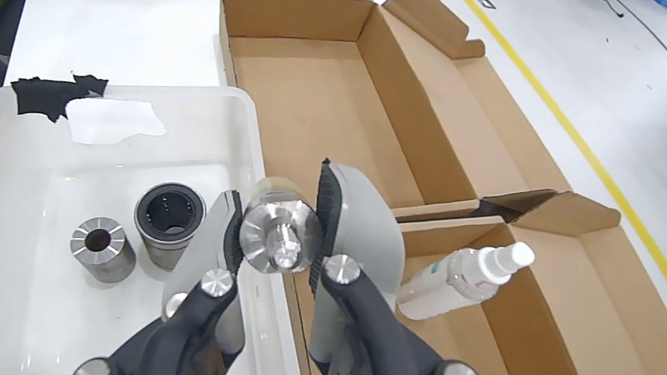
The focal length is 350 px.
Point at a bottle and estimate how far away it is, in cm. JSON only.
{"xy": [470, 276], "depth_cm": 23.9}
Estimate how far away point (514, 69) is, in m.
1.768
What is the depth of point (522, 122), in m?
0.523
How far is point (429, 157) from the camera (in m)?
0.387
